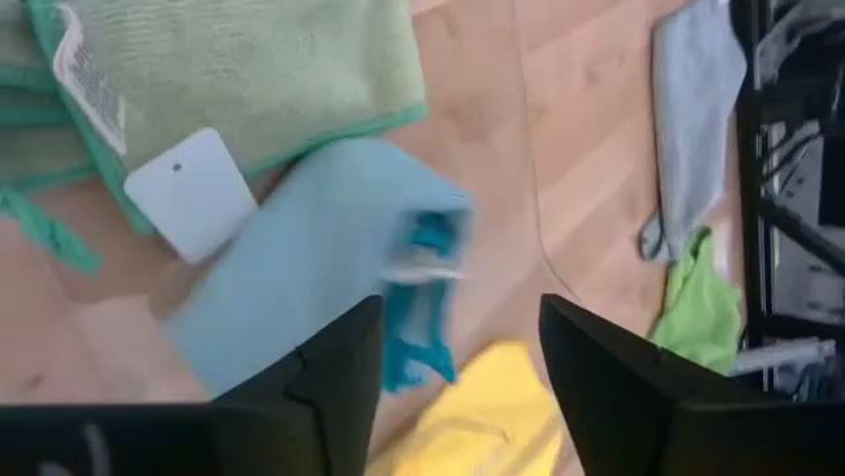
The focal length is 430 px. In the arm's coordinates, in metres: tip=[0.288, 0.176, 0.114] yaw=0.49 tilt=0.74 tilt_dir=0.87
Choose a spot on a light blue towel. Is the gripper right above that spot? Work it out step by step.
Light blue towel: at (304, 265)
Spot straight below the gripper: (351, 284)
Offset right in the picture ≈ -0.011 m
Offset up in the picture ≈ 0.007 m
Picture right, in the arm's axes = (cos(yaw), sin(yaw)) = (cos(0.49), sin(0.49)) = (0.882, 0.471)
Picture up, in the arm's axes = (-sin(yaw), cos(yaw)) = (-0.471, 0.882)
Move = offset right · picture right + offset up · picture up = -0.011 · (0.882, 0.471) + 0.007 · (-0.471, 0.882) = (-0.013, 0.001) m
Goal = tip + move = (0.288, 0.176) + (-0.013, 0.001) = (0.275, 0.177) m
Length of the move = √((-0.013)² + 0.001²) = 0.013 m
Lined up (within 0.02 m)? 0.013 < 0.02, so yes
